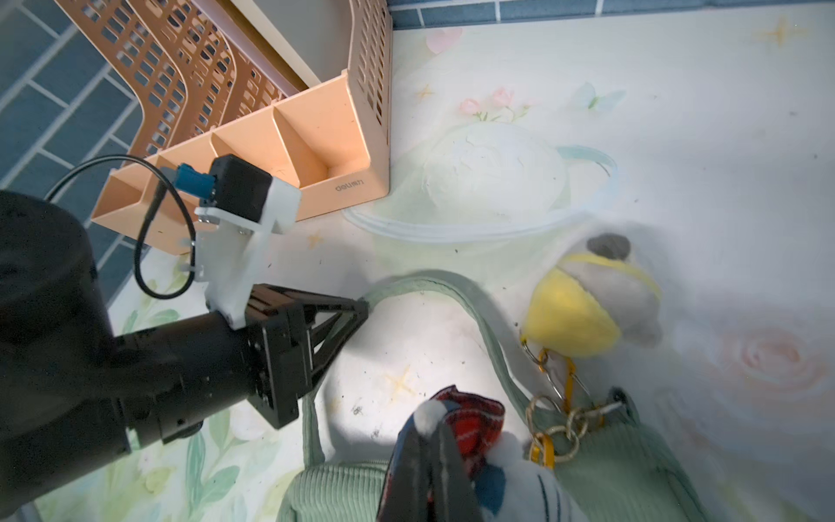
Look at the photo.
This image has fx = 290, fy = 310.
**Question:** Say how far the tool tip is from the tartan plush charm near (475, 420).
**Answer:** 0.018 metres.

